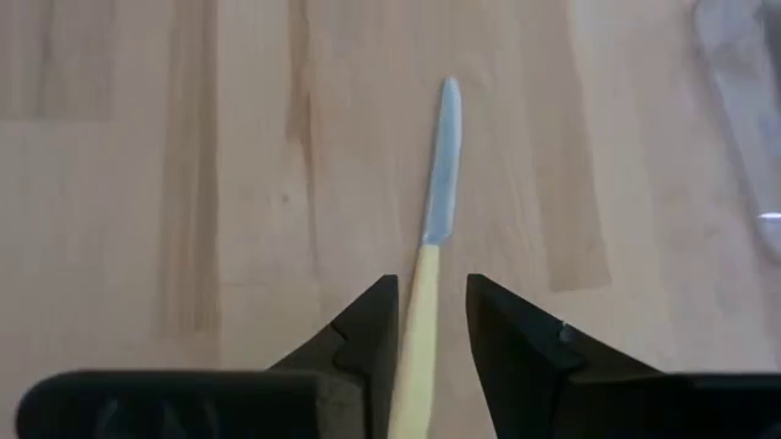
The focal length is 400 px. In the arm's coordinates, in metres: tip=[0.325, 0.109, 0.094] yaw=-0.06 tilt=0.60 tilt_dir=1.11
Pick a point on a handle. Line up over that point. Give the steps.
Handle: pixel (413, 389)
Going straight down, the gripper lands at: (360, 293)
Error right in the picture ≈ 0.029 m
Error up in the picture ≈ -0.051 m
Picture right, in the arm's axes = (cos(yaw), sin(yaw)) = (cos(-0.06), sin(-0.06)) = (0.998, -0.060)
Picture up, in the arm's axes = (-sin(yaw), cos(yaw)) = (0.060, 0.998)
Move = error right × picture right + error up × picture up = 0.029 × (0.998, -0.060) + (-0.051) × (0.060, 0.998) = (0.026, -0.053) m
Goal = tip + move = (0.325, 0.109) + (0.026, -0.053) = (0.351, 0.056) m
Length of the move = √(0.026² + (-0.053)²) = 0.059 m
Lined up already (within 0.02 m)? 0.059 ≥ 0.02, so no
